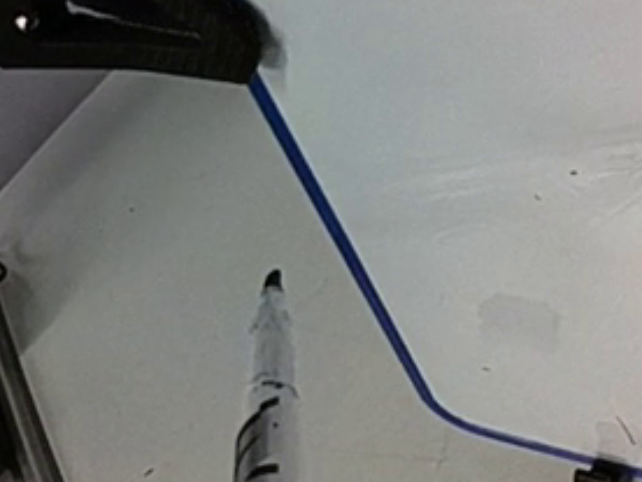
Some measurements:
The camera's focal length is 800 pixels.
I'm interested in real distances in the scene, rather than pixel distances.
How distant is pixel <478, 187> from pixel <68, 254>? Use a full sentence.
The distance separating pixel <68, 254> and pixel <478, 187> is roughly 40.8 cm.
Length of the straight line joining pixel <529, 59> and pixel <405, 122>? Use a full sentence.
A string stretched from pixel <529, 59> to pixel <405, 122> would measure 4.1 cm.
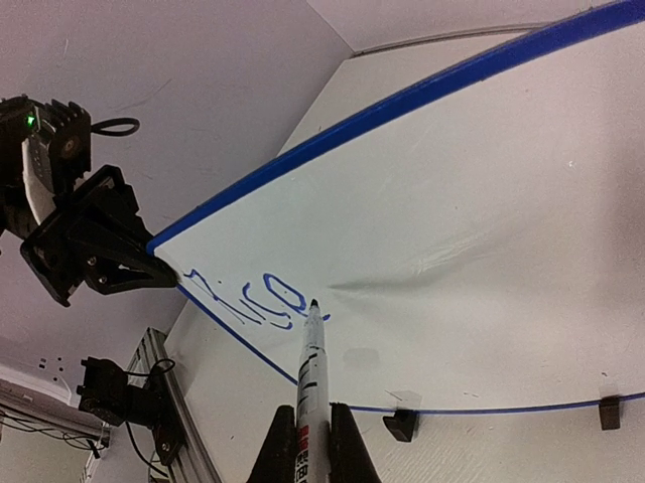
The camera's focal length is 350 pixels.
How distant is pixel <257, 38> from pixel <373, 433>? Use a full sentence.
The distance separating pixel <373, 433> and pixel <257, 38> is roughly 66.9 cm.
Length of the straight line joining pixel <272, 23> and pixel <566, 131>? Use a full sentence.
A string stretched from pixel <272, 23> to pixel <566, 131> would measure 68.0 cm.
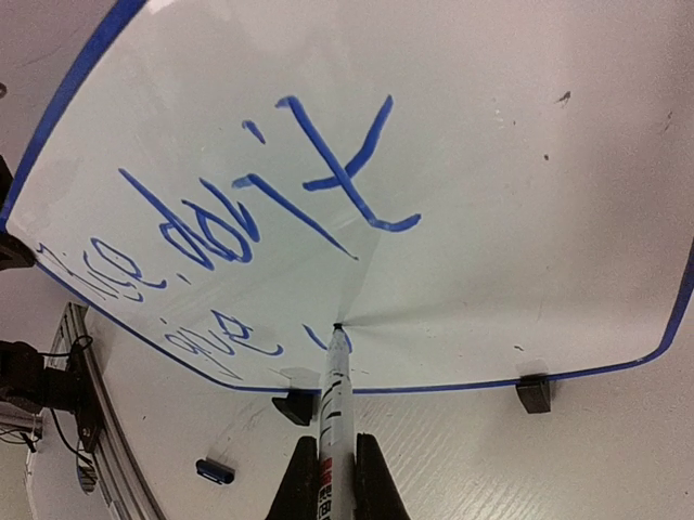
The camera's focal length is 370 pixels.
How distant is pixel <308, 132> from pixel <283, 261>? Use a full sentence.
The distance separating pixel <283, 261> and pixel <308, 132> is roughly 5.3 cm.
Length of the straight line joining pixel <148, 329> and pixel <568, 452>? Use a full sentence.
A string stretched from pixel <148, 329> to pixel <568, 452> would measure 25.7 cm.
